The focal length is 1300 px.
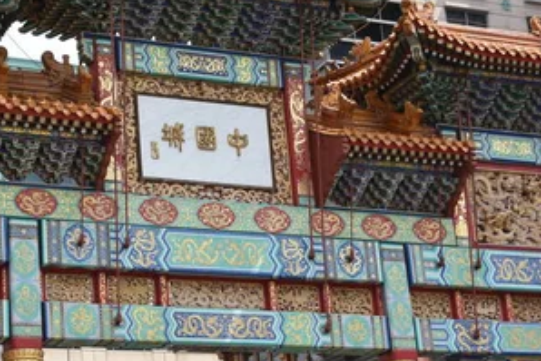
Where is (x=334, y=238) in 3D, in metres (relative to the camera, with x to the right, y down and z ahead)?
(0.83, 0.76, 17.05)

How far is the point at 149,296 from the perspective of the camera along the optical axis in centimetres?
1582

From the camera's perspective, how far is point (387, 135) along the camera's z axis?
57.0ft

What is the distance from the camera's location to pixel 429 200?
18055 mm

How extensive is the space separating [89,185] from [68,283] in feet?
4.12

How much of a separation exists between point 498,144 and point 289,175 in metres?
3.56

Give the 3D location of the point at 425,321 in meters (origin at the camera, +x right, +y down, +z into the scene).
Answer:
(2.05, 1.88, 17.42)

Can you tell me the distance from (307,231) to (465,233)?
2508mm

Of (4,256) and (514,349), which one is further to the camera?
(514,349)

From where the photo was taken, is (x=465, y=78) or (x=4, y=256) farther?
(x=465, y=78)

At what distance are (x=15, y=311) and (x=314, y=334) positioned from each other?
3923 mm

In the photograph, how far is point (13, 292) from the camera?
48.8 feet

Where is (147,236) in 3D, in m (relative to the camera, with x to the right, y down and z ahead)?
(-1.49, 0.68, 15.80)

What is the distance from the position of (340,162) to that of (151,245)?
110 inches

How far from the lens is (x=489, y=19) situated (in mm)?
42181

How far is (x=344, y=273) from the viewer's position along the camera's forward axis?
1694 centimetres

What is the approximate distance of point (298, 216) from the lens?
16.9m

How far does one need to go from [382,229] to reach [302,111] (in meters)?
1.91

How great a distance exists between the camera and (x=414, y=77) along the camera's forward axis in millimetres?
18129

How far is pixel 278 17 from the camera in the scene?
17412 millimetres
